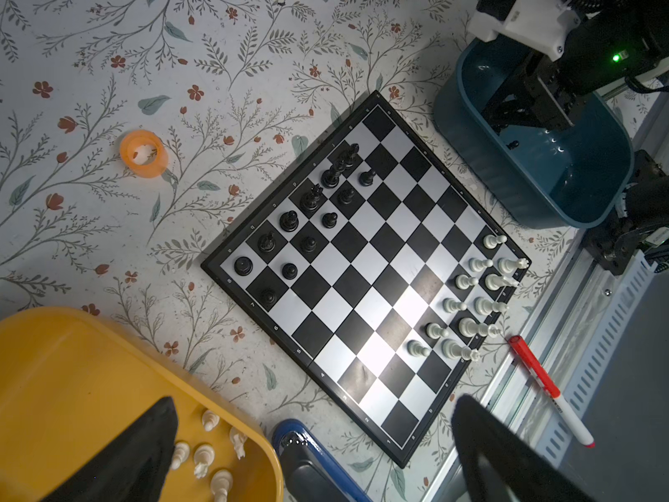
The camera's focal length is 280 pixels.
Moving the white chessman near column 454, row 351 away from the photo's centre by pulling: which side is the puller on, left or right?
right
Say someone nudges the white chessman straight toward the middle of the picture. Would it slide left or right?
left
